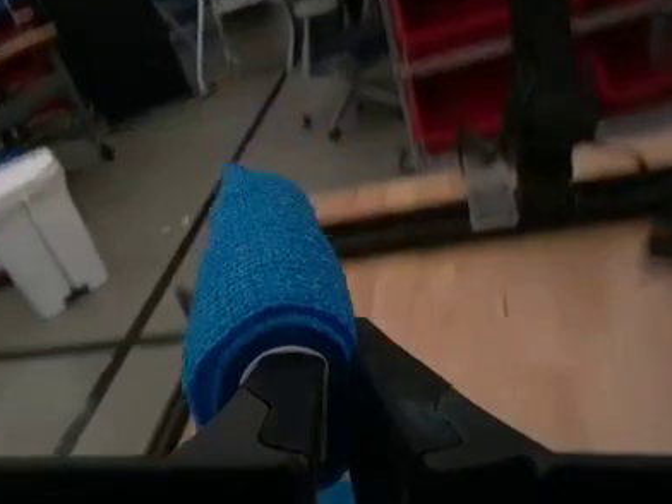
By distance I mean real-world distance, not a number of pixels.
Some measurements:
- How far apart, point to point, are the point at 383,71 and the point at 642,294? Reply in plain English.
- The distance is about 282 centimetres.
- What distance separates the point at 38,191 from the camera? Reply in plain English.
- I'd say 208 centimetres.
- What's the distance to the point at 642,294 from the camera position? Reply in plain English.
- Close to 52 centimetres.
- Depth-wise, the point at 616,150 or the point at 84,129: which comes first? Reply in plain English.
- It looks like the point at 616,150 is nearer.
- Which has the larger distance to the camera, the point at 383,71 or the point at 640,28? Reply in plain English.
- The point at 383,71 sits farther back.
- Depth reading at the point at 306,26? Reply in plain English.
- Its depth is about 290 centimetres.
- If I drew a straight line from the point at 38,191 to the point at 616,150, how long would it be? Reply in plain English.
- Looks like 205 centimetres.
